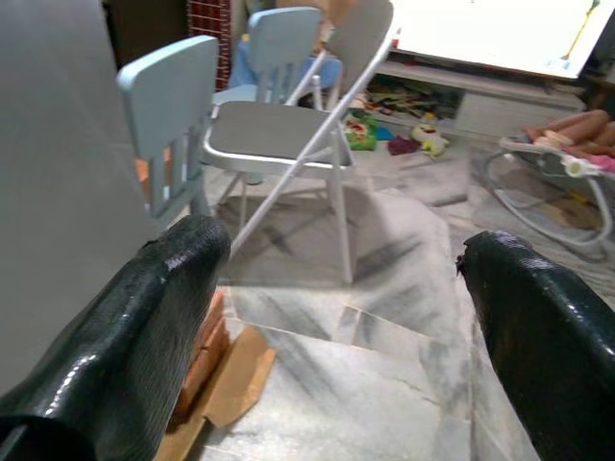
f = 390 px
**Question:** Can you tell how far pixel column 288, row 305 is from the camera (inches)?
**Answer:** approx. 43.1 in

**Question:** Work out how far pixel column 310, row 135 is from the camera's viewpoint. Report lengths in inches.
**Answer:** approx. 41.1 in

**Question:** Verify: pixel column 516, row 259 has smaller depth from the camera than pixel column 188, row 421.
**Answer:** yes

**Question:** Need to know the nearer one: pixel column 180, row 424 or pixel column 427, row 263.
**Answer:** pixel column 180, row 424

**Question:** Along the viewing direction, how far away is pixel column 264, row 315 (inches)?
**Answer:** approx. 41.7 in

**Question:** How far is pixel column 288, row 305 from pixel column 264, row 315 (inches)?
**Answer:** approx. 3.0 in

